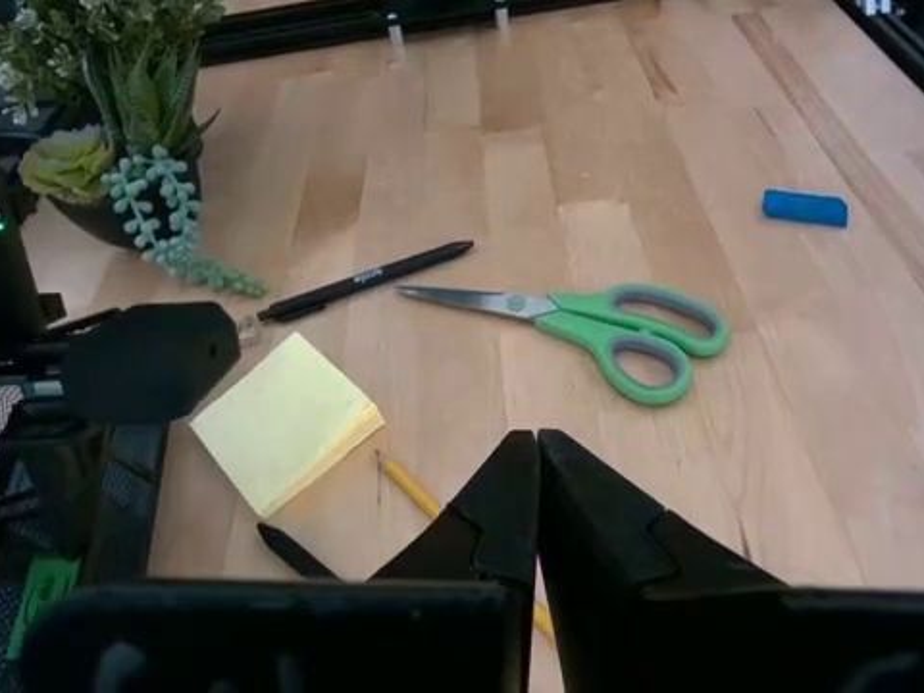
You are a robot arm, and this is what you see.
From the wrist camera view, how far is the yellow pencil at [395, 470] from the fingertips? Answer: around 21.1 centimeters
For alignment with the scissors, what lateral step should the arm take? Answer: 5.2 centimeters to the right
How far is the black pen at [305, 305] displaced sideways from the gripper fingers? Answer: 11.8 centimeters to the left
